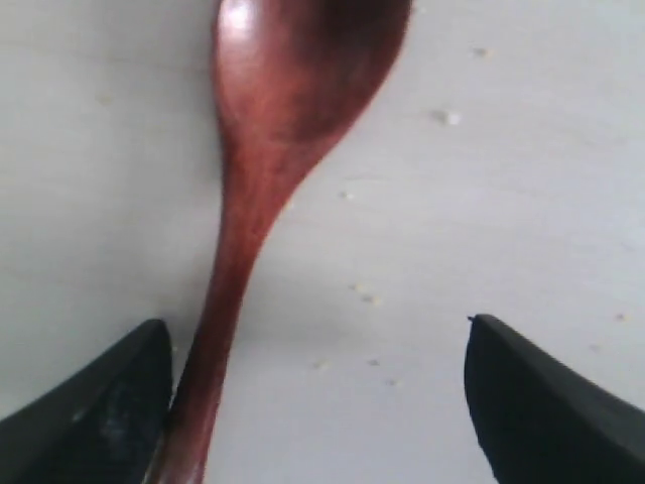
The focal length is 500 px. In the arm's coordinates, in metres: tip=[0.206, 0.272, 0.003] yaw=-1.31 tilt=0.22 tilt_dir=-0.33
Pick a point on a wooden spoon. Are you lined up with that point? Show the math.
Wooden spoon: pixel (300, 66)
Where the gripper would land: (312, 335)
Gap right in the image ≈ -0.005 m
Gap up in the image ≈ 0.067 m
Image right, in the arm's axes = (cos(yaw), sin(yaw)) = (cos(-1.31), sin(-1.31)) = (0.258, -0.966)
Image up, in the arm's axes = (-sin(yaw), cos(yaw)) = (0.966, 0.258)
Move = gap right * image right + gap up * image up = -0.005 * (0.258, -0.966) + 0.067 * (0.966, 0.258) = (0.063, 0.022) m
Target = tip + move = (0.206, 0.272) + (0.063, 0.022) = (0.269, 0.294) m
Distance to move = sqrt(0.063^2 + 0.022^2) = 0.067 m
Lined up (within 0.02 m)? 0.067 >= 0.02, so no
